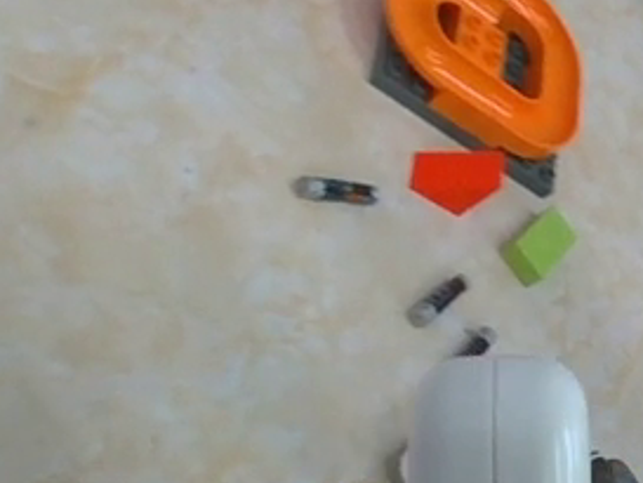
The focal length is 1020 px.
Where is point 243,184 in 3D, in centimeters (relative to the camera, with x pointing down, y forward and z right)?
(-2.4, 47.9, -3.2)

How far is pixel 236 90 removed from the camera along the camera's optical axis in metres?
0.500

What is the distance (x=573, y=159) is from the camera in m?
0.638

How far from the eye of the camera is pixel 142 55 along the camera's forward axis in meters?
0.479

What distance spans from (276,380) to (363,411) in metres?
0.044

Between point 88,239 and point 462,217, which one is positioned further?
point 462,217

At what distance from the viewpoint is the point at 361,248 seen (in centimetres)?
50.1

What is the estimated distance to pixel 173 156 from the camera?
0.463 meters

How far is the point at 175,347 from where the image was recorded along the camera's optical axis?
42.2 cm

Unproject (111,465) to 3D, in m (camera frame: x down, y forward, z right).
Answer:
(0.082, 0.385, -0.074)

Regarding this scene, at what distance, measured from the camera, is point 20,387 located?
381mm

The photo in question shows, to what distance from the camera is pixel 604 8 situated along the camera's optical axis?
2.438 ft

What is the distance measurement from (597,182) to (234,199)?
27.3 centimetres

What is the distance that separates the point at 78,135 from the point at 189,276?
0.231 ft

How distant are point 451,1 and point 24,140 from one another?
0.849ft

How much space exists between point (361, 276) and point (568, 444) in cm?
40.6

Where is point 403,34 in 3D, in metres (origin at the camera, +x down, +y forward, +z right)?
(-0.108, 0.549, 0.045)

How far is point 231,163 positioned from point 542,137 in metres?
0.193

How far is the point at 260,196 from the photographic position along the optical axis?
0.480 meters
